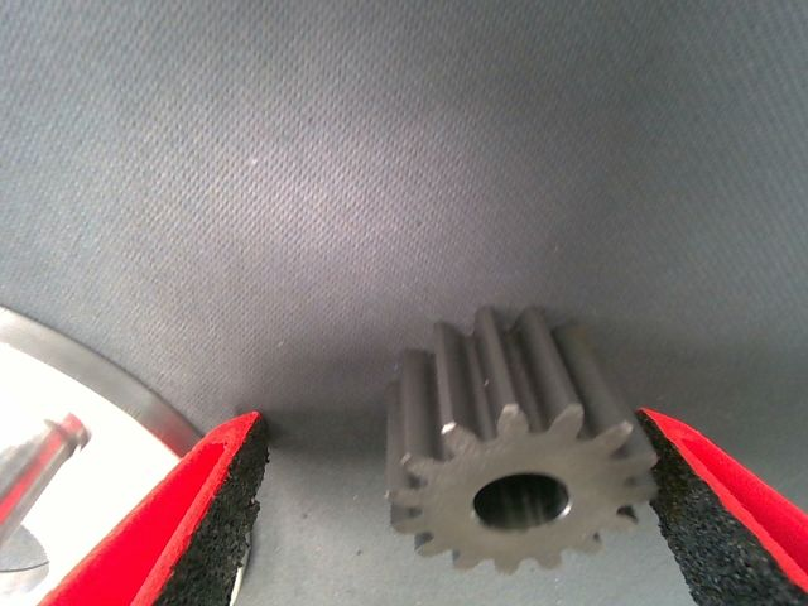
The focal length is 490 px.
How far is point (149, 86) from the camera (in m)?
0.066
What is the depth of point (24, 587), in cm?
12.1
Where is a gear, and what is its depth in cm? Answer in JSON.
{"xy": [511, 467], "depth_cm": 7.3}
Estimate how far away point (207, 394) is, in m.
0.094
